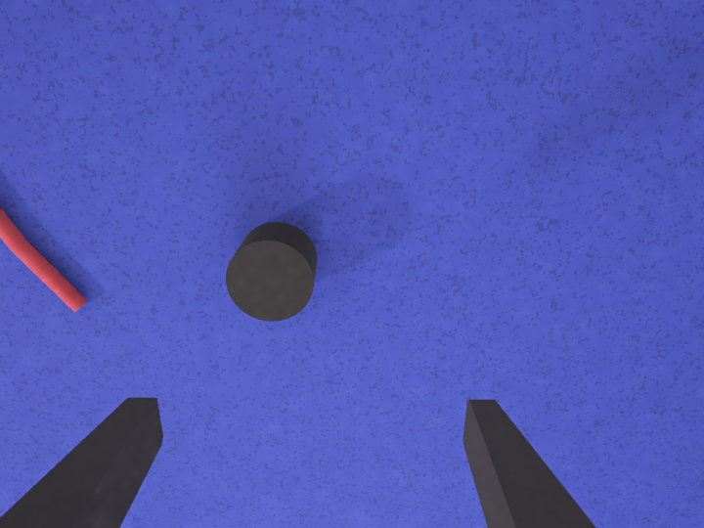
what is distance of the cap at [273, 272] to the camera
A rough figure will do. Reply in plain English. Seen from the camera, the cap at [273, 272] lies at a depth of 16 cm.
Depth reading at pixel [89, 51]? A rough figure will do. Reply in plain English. Pixel [89, 51] appears at a camera distance of 16 cm.
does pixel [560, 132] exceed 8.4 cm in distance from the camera yep
